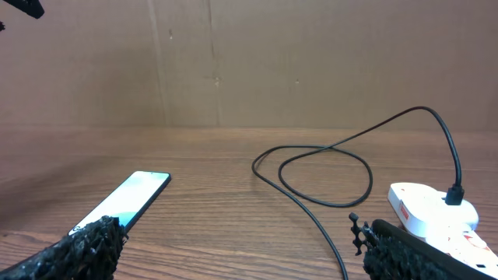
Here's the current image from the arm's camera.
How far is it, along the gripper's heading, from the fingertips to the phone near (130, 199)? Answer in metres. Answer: 0.241 m
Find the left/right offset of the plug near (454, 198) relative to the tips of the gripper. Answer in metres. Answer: Right: 0.225 m
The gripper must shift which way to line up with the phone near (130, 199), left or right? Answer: Left
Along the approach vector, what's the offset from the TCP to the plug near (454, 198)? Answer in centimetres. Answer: 15.2 cm
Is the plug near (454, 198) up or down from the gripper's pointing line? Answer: Down
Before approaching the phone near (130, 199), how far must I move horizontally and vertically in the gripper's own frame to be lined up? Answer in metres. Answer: Left: 0.181 m and down: 0.175 m
